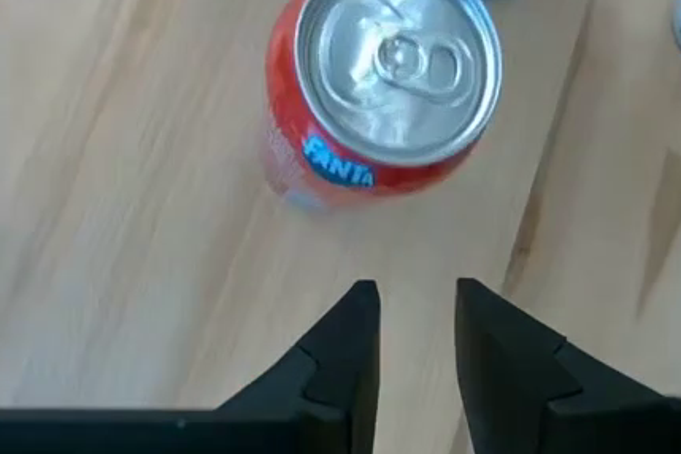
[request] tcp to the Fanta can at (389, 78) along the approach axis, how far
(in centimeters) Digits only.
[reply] 3.2
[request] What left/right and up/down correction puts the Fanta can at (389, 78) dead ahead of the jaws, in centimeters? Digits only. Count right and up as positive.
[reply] (-0.5, 4.4)
